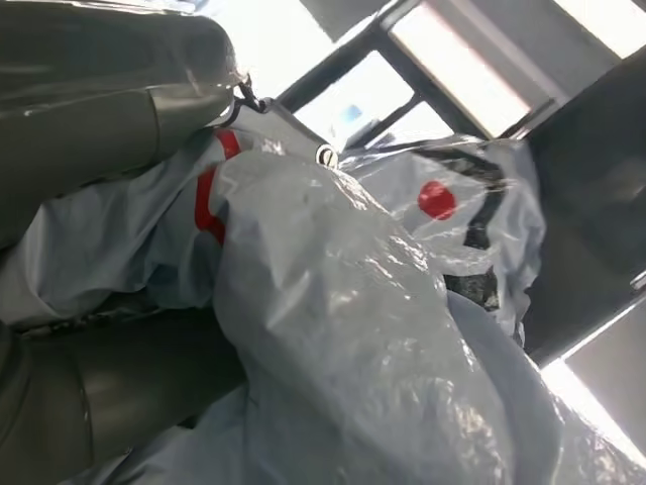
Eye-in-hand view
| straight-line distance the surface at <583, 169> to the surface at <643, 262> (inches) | 4 |
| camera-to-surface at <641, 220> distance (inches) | 15 |
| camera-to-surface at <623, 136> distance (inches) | 15 |
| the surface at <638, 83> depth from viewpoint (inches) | 16 |
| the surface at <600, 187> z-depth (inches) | 15 |
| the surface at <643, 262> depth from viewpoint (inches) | 15 |
